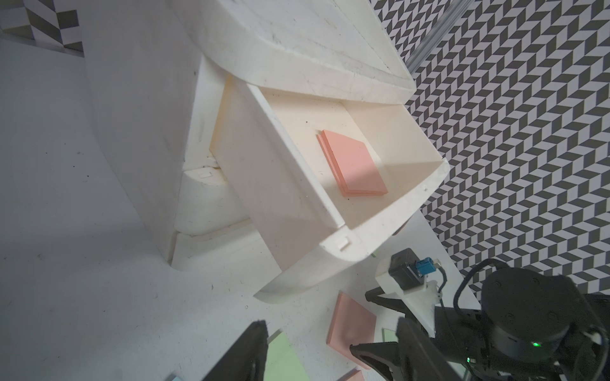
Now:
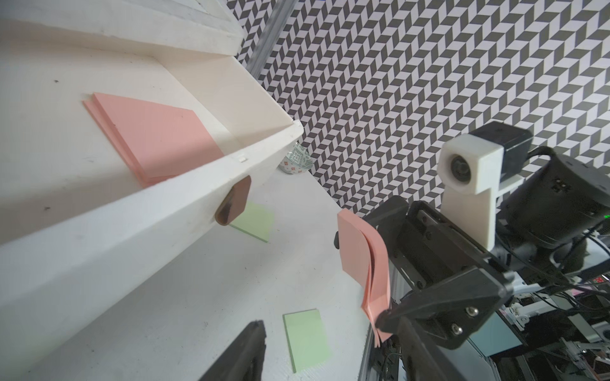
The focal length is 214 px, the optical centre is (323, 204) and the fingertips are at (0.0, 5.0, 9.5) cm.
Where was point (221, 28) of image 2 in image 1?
[406, 86]
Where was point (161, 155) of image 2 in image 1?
[353, 174]
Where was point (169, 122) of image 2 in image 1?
[355, 151]
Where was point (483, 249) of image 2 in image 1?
out of view
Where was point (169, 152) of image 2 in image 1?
[356, 173]
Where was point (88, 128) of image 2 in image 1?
[319, 152]
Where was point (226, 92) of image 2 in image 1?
[388, 131]
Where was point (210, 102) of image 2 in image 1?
[374, 137]
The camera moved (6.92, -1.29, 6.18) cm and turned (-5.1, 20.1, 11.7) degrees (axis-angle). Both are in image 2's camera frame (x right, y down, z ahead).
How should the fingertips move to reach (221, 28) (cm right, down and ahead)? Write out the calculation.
Match in image 1: (406, 86)
Lens distortion: small
Corrected for the turn = (406, 86) rotated by (5.1, -20.1, -11.7) degrees = (303, 60)
Disparity in x = 303 - 221 = 82 px
Pixels from centre = 303 - 323 = -20 px
Depth = (focal length × move right - pixels from centre × move ahead) / disparity = (214 × 6.92 - (-20) × 6.18) / 82 = (1480.88 - (-123.6)) / 82 = 1604.48 / 82 = 19.6 cm
Right of the camera ≈ -9.4 cm
Down from the camera ≈ -15.3 cm
Offset = (right, down, depth) - fingertips = (-9.4, -15.3, 19.6) - (0.0, 5.0, 9.5) = (-9.4, -20.3, 10.1) cm
Would closing now pinch that exact spot? no
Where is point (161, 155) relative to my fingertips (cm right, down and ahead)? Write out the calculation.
Match in image 1: (353, 174)
Lens distortion: small
Corrected for the turn = (353, 174) rotated by (5.1, -20.1, -11.7) degrees = (268, 156)
Disparity in x = 268 - 161 = 107 px
Pixels from centre = 268 - 323 = -55 px
Depth = (focal length × move right - pixels from centre × move ahead) / disparity = (214 × 6.92 - (-55) × 6.18) / 107 = (1480.88 - (-339.9)) / 107 = 1820.78 / 107 = 17.0 cm
Right of the camera ≈ -13.0 cm
Down from the camera ≈ -3.7 cm
Offset = (right, down, depth) - fingertips = (-13.0, -3.7, 17.0) - (0.0, 5.0, 9.5) = (-13.0, -8.7, 7.5) cm
Would closing now pinch that exact spot? no
